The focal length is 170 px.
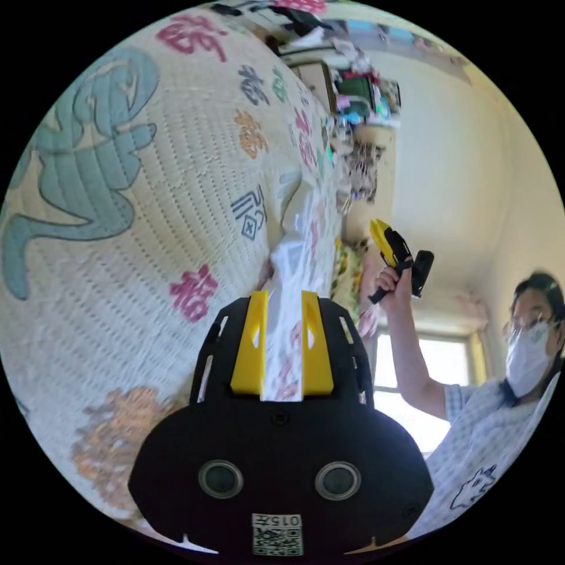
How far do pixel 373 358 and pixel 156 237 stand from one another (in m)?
2.094

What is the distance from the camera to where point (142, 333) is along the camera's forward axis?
9.8 centimetres

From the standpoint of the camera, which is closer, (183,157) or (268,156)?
(183,157)

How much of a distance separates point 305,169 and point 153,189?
1.393 feet

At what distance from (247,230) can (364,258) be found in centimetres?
205.9

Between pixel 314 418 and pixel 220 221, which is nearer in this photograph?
pixel 314 418

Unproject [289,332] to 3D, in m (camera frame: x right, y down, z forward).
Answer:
(0.009, 0.113, 0.423)

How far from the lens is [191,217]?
0.427 feet

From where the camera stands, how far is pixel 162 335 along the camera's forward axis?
4.56 inches

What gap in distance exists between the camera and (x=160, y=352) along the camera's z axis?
0.113 metres

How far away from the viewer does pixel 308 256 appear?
0.529 m

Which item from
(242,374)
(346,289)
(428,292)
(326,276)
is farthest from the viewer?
(428,292)

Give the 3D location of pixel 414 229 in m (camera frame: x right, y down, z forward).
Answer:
(1.808, -0.840, 1.840)

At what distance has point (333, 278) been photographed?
146.6cm

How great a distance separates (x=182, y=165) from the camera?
10.4 cm

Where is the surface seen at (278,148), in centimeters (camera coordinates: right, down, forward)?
(-1.4, -26.1, 24.1)

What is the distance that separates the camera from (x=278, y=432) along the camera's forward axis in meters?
0.041

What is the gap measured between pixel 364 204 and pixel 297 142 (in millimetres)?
1874

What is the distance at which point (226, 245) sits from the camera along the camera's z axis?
181mm

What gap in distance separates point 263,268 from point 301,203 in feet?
0.557

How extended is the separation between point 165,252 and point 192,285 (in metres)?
0.042

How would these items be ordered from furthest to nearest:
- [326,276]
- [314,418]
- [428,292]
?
[428,292] > [326,276] > [314,418]

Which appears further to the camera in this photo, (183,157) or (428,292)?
(428,292)
